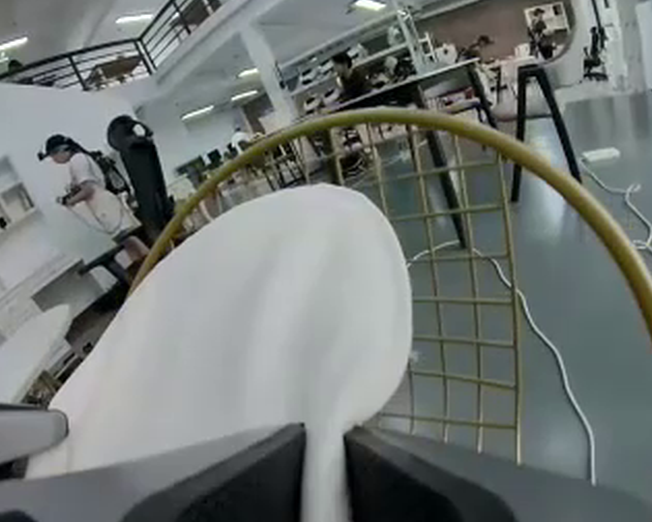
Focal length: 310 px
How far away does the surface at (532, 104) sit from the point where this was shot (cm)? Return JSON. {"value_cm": 123}
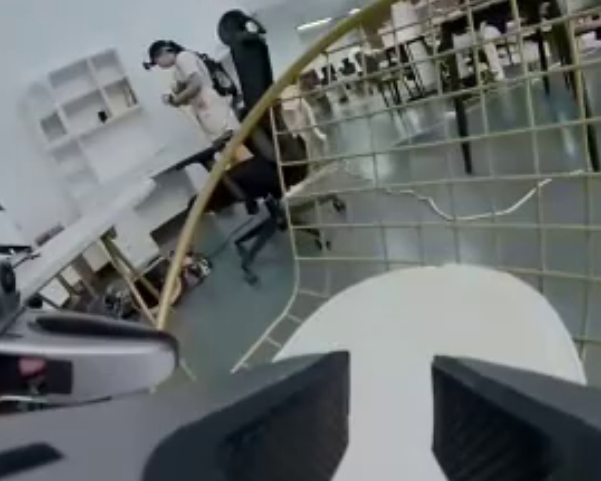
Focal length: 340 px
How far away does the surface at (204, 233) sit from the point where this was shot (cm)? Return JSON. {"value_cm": 286}
